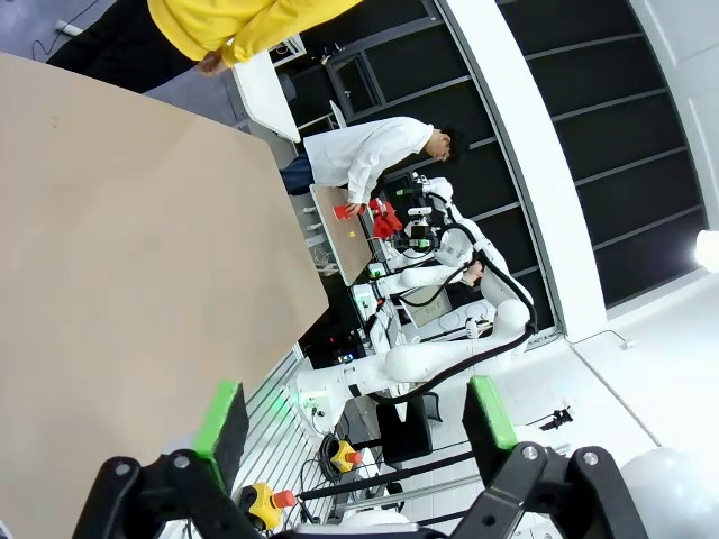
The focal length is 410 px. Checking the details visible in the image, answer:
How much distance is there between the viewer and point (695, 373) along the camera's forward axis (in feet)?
8.766

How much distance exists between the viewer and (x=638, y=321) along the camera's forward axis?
3.835 meters

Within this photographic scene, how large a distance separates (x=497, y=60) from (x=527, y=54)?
0.378 meters

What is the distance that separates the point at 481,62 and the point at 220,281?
4.169 meters

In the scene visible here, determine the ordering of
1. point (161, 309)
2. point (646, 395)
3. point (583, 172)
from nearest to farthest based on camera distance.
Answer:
point (161, 309), point (646, 395), point (583, 172)

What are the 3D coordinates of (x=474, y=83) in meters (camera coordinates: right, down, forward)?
(1.286, -2.132, 4.041)

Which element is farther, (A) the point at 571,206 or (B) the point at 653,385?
(A) the point at 571,206

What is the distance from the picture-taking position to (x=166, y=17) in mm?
811

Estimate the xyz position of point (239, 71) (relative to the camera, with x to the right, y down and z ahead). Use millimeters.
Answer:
(-419, -727, 1279)

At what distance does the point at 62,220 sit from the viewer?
1.308 feet

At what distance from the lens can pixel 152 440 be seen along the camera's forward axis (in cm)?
43.2

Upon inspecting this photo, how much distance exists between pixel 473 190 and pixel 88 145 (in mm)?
4238

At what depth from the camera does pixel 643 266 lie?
405.9 cm

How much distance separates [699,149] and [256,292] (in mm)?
5172

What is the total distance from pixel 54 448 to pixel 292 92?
4730mm

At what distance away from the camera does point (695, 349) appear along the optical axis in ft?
9.619

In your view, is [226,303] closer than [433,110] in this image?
Yes

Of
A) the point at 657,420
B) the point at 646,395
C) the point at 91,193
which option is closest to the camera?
the point at 91,193

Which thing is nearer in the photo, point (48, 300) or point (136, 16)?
point (48, 300)

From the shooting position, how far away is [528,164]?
3.995 m

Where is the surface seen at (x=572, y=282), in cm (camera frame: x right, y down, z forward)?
(242.2, 6.7, 418.4)

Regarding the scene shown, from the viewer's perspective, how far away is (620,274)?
4128 mm

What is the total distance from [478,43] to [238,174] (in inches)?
155.49
